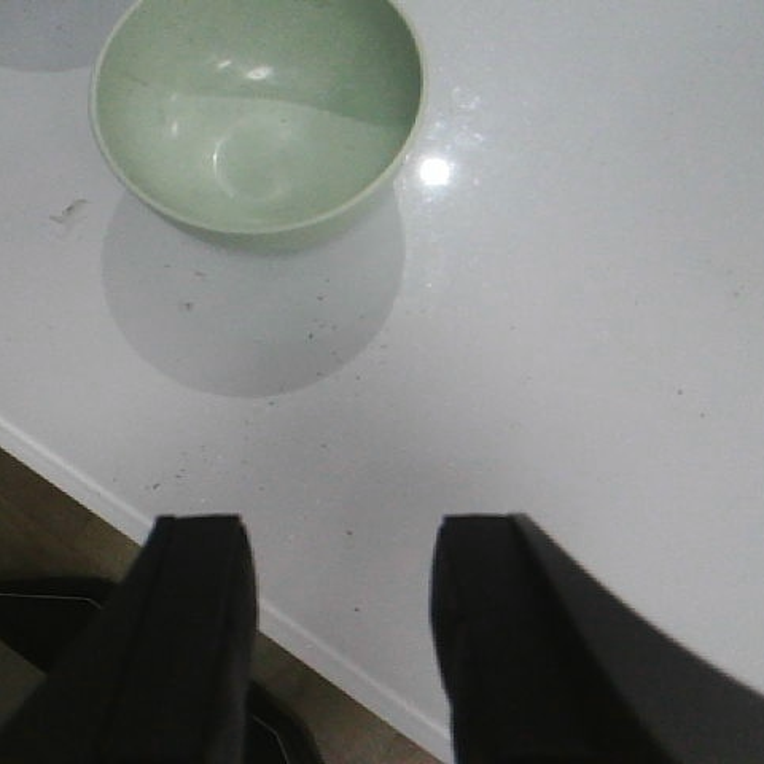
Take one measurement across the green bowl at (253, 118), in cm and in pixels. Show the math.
True span ~ 12.7 cm
Edges: (93, 118), (417, 118)
Span in pixels = 417 - 93 = 324 px
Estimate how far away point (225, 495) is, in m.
0.32
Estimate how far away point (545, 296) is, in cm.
34.1
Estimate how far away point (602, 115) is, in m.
0.37
